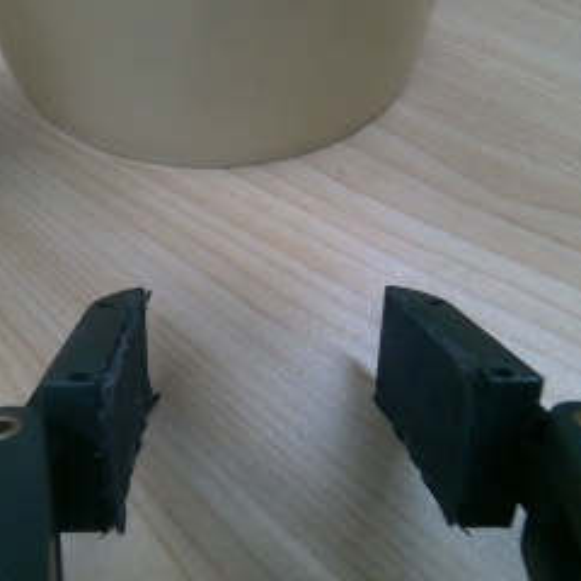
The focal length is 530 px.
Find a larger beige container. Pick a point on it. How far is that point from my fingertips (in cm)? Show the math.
Where the fingertips would meet: pixel (261, 320), depth ≈ 11.2 cm
Larger beige container: pixel (214, 83), depth ≈ 12.2 cm
Forward = object depth - fingertip depth = 12.2 - 11.2 = 1.0 cm
Right of the fingertips ≈ -1.0 cm
Down from the fingertips ≈ -5.4 cm
Straight-line distance = √(forward² + right² + down²) = √(1.0² + (-1.0)² + (-5.4)²) = 5.6 cm
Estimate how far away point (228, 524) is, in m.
0.096
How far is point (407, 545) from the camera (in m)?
0.094
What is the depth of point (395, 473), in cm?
10.1
